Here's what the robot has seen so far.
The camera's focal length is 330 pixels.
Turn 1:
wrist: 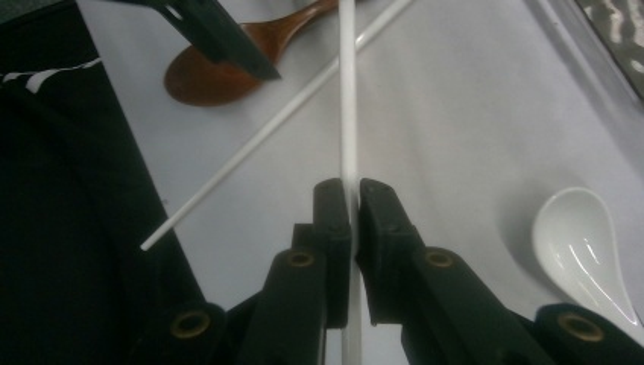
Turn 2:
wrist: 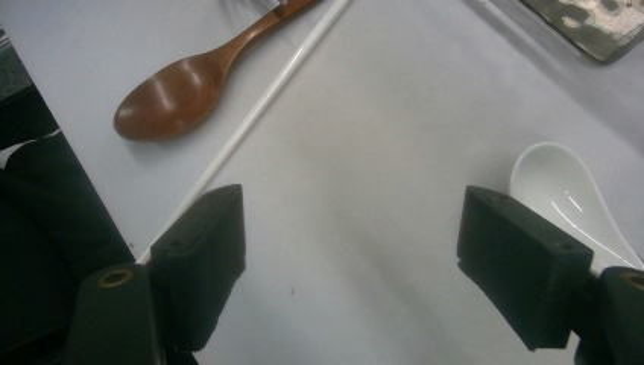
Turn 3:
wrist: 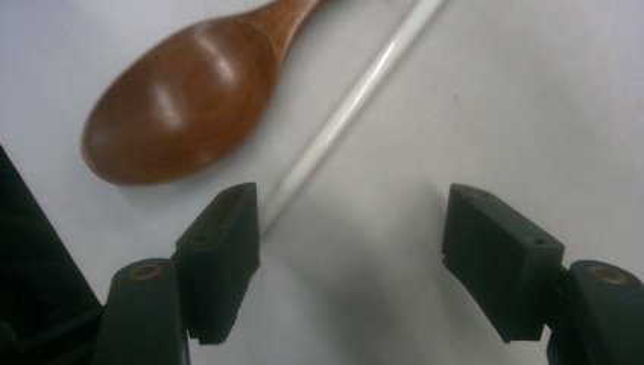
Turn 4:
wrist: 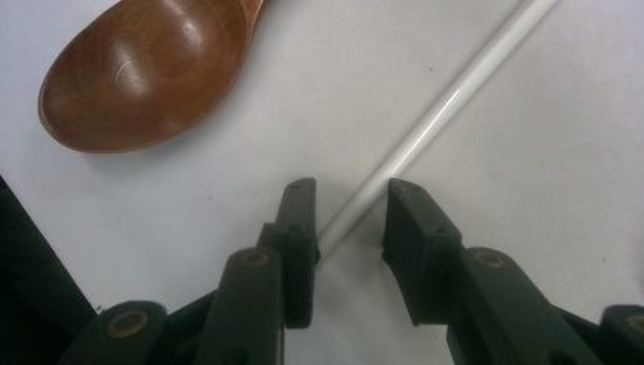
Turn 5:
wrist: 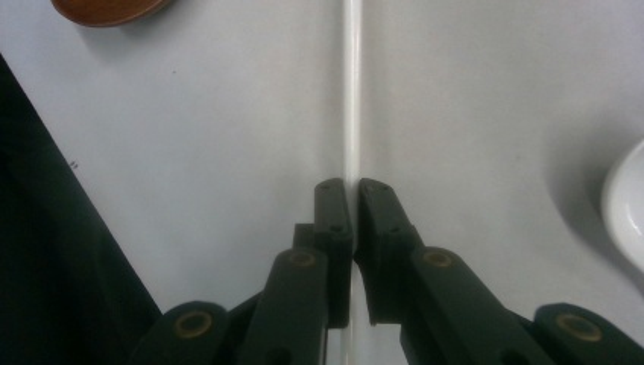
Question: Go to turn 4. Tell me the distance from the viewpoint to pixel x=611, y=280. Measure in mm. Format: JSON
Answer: {"result_mm": 113}

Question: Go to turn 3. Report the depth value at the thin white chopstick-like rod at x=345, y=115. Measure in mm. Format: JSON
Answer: {"result_mm": 111}

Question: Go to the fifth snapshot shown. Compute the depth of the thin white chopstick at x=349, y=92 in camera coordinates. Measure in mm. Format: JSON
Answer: {"result_mm": 124}

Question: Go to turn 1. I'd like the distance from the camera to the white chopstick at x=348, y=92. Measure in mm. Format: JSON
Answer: {"result_mm": 95}

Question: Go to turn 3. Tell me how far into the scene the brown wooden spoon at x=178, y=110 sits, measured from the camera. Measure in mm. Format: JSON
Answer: {"result_mm": 97}

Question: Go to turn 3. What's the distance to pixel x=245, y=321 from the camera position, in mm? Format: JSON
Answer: {"result_mm": 111}

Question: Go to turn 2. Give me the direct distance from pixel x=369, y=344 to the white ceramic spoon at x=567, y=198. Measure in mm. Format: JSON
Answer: {"result_mm": 116}

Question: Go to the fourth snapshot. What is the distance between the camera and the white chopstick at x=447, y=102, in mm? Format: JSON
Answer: {"result_mm": 110}

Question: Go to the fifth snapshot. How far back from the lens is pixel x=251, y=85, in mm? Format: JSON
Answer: {"result_mm": 125}

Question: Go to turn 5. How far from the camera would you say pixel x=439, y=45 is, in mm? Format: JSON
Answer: {"result_mm": 123}

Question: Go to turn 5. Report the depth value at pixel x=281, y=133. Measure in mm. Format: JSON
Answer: {"result_mm": 127}

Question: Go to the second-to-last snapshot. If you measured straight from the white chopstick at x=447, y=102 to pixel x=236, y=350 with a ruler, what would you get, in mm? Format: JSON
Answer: {"result_mm": 97}

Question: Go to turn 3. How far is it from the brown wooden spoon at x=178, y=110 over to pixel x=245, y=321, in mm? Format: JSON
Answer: {"result_mm": 72}

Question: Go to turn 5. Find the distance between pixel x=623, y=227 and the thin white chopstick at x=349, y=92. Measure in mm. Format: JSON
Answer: {"result_mm": 106}

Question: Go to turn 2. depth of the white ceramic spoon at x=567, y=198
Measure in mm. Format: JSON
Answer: {"result_mm": 154}

